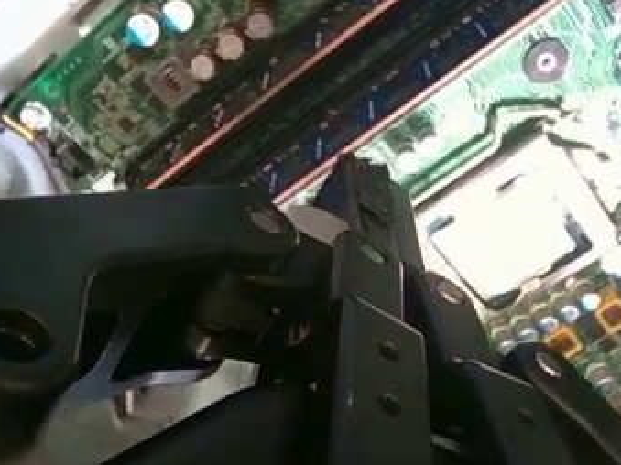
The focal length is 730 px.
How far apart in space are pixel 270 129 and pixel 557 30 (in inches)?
3.17

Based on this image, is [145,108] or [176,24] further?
[145,108]

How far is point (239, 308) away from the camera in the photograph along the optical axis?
0.108m

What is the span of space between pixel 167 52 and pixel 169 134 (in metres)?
0.022

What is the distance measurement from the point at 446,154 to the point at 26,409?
0.510ft

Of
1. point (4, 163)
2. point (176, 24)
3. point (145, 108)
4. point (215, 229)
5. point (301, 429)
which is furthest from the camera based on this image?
point (4, 163)

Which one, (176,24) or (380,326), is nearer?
(380,326)

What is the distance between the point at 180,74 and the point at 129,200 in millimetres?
97

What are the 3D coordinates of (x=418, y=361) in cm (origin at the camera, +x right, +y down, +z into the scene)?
(1.4, 1.6, 9.1)

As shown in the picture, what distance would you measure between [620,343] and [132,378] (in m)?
0.190

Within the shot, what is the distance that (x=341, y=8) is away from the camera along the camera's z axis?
173 millimetres

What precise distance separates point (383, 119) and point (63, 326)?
10.7cm

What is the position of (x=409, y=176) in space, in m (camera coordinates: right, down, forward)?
(0.029, -0.016, 0.207)

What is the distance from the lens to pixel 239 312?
0.355 ft

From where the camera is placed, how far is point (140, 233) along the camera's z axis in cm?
9.3

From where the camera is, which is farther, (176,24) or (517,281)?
(517,281)

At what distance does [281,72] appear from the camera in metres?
0.168

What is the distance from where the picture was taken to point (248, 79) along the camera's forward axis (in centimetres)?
18.4

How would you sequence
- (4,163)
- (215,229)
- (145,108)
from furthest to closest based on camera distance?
(4,163), (145,108), (215,229)

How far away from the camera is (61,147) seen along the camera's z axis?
20.9cm

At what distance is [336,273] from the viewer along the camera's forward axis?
0.351 ft

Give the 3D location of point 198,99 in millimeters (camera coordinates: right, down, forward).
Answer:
(-30, -35, 194)

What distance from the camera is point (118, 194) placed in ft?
0.322
